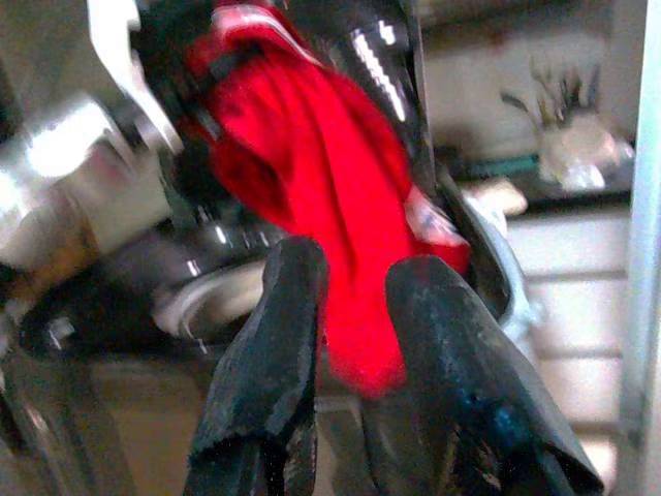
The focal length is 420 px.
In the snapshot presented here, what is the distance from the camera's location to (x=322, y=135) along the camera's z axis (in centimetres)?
30.8

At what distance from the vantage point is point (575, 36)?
91.0cm

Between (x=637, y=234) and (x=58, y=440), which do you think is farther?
(x=58, y=440)

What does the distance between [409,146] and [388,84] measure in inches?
3.54

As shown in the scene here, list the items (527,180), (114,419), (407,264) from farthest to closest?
(527,180) > (114,419) > (407,264)

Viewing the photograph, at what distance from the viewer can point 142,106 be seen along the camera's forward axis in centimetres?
27.7

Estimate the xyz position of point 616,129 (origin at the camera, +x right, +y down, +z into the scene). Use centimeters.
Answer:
(54.0, -21.6, 79.3)

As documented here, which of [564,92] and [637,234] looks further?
[564,92]

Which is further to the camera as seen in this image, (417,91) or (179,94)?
(417,91)

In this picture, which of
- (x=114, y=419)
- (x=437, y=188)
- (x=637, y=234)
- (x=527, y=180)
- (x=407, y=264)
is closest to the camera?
(x=407, y=264)

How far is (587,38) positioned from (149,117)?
0.99m

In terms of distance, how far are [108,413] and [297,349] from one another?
466mm

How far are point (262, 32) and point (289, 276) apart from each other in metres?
0.27

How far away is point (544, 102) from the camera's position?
967mm

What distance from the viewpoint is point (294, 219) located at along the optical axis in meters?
0.32

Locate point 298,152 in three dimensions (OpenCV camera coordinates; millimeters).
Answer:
(-24, -67, 307)

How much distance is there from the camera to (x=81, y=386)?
0.43 meters

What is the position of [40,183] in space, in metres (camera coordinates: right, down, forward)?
(-0.184, -0.038, 0.264)

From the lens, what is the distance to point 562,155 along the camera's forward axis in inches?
31.56

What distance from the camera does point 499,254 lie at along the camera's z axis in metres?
0.43

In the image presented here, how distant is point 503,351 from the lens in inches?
2.44

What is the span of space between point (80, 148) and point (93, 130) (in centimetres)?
1.4

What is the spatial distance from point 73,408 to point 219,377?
1.592 feet
